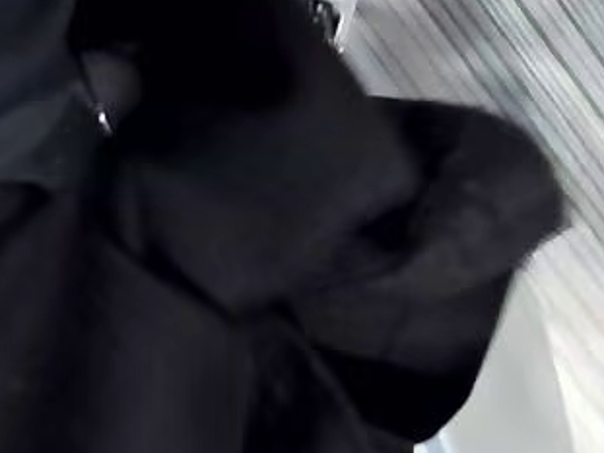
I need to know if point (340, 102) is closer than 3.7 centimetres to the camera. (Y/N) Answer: N
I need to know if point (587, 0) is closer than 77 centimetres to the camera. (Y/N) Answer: Y
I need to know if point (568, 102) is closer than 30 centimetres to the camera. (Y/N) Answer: N
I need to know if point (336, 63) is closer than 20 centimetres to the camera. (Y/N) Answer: Y
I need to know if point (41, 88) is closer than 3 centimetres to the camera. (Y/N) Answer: N
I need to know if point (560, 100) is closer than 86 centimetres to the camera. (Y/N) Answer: Y
